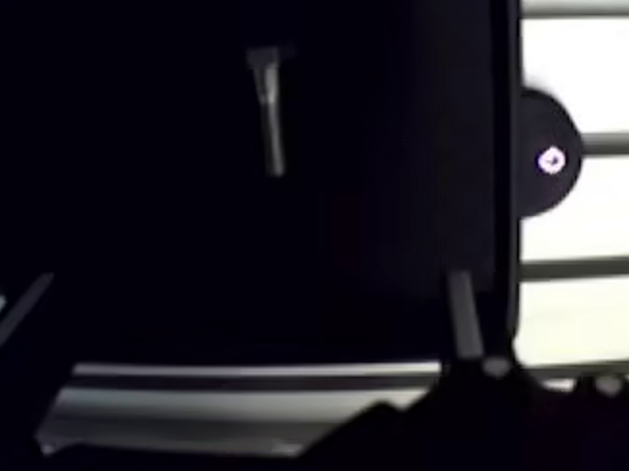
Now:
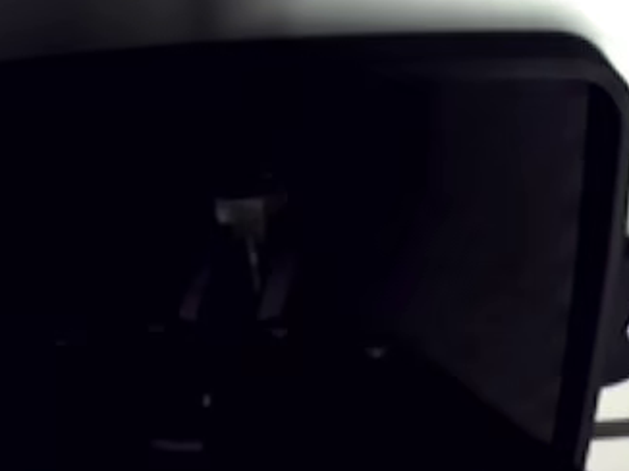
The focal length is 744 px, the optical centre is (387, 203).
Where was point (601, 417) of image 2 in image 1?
[526, 257]
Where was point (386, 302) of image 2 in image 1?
[352, 142]
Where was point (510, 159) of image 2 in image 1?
[436, 25]
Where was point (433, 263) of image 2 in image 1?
[385, 109]
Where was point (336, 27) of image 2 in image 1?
out of view
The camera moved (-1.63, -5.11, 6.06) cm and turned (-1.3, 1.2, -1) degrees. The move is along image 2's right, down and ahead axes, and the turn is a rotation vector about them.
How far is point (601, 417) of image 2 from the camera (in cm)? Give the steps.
Same point in image 1: (526, 257)
Lens distortion: too large to triangulate
Depth ≈ 21.4 cm
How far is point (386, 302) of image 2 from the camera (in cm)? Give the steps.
Same point in image 1: (352, 142)
Lens distortion: small
With the camera's turn undone = (352, 142) rotated by (1.3, -1.2, 1) degrees = (337, 124)
Parallax in y = 124 - 302 = -178 px
Pixels from centre = 124 - 203 = -79 px
Depth = (focal length * move down - pixels from centre * move ahead) / parallax = (744 * (-5.11) - (-79) * 6.06) / (-178) = (-3801.84 - (-478.74)) / (-178) = -3323.1 / (-178) = 18.7 cm
